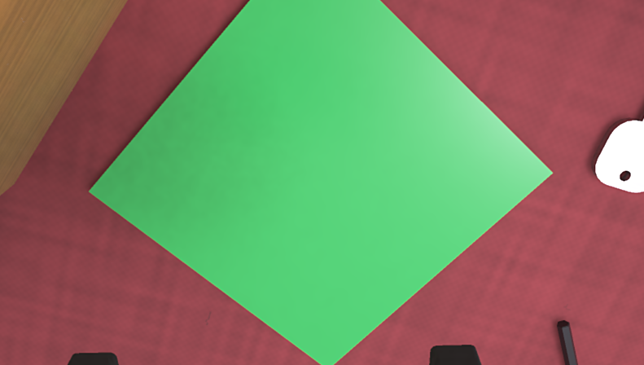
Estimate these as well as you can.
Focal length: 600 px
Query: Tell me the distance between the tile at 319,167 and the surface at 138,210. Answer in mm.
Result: 62mm
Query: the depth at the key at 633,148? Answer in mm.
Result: 192mm
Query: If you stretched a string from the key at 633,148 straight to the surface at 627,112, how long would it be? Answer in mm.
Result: 12mm
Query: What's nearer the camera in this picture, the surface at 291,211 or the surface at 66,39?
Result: the surface at 66,39
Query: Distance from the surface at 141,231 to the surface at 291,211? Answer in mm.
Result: 52mm
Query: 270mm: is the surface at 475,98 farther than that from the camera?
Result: no
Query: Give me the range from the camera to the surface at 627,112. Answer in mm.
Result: 191mm
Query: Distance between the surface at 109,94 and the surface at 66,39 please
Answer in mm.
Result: 45mm
